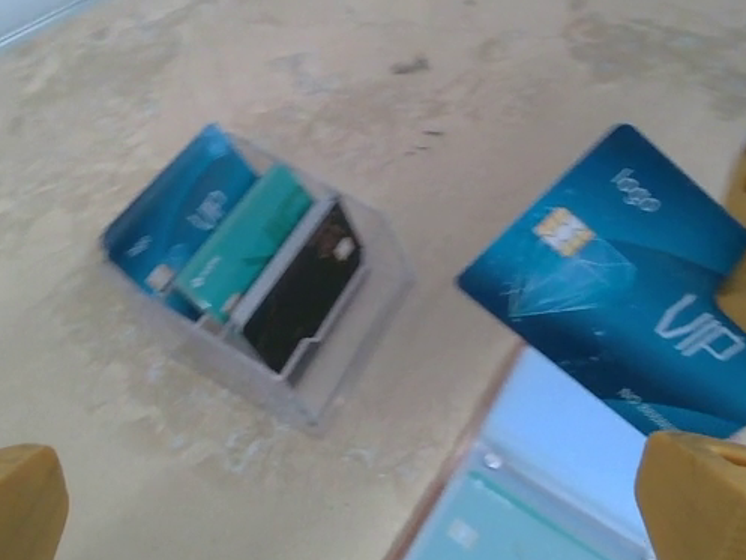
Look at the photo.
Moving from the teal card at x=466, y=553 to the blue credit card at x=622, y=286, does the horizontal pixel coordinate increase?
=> Yes.
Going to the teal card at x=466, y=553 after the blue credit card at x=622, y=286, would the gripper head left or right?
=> Left.
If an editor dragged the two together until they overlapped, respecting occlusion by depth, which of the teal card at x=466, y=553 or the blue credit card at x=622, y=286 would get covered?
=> The teal card.
